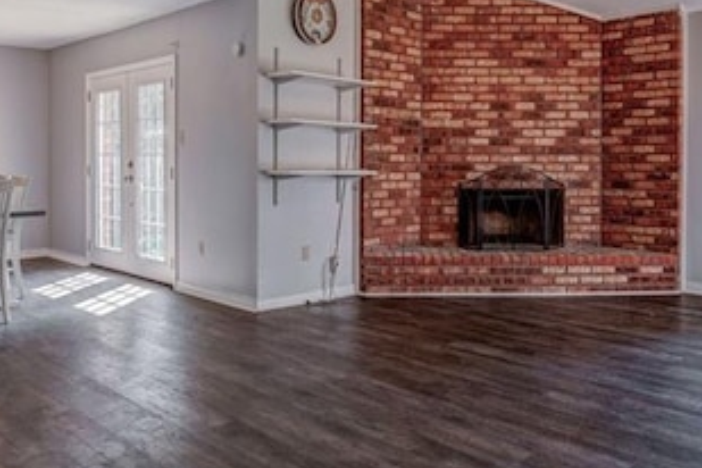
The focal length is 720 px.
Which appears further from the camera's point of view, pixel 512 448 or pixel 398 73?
pixel 398 73

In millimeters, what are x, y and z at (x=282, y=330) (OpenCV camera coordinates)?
(-432, 607, 4671)

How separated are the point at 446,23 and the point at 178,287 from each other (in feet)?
10.5

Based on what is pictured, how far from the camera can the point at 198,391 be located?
350cm

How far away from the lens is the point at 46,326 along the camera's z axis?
15.8ft

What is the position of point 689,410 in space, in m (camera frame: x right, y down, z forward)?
(1.50, 0.77, 3.18)

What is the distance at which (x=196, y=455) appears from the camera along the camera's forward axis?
278cm

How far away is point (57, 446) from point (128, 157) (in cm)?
429

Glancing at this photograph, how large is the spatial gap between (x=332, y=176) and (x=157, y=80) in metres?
2.01

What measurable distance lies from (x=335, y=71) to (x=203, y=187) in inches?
54.3

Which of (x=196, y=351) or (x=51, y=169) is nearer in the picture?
(x=196, y=351)

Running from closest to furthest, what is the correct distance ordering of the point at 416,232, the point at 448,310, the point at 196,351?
the point at 196,351 → the point at 448,310 → the point at 416,232

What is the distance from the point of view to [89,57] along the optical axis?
7.26 metres

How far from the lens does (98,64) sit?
710 cm

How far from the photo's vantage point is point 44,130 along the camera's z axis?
26.4 ft

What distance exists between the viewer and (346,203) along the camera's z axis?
5.73 m

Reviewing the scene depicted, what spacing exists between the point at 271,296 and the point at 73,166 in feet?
11.4

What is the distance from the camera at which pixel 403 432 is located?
9.74 ft

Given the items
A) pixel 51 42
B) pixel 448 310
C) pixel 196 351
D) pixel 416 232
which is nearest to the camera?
pixel 196 351

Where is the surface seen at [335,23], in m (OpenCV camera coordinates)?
(-0.12, -1.63, 5.45)

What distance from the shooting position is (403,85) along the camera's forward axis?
235 inches

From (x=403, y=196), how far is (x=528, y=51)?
169 cm
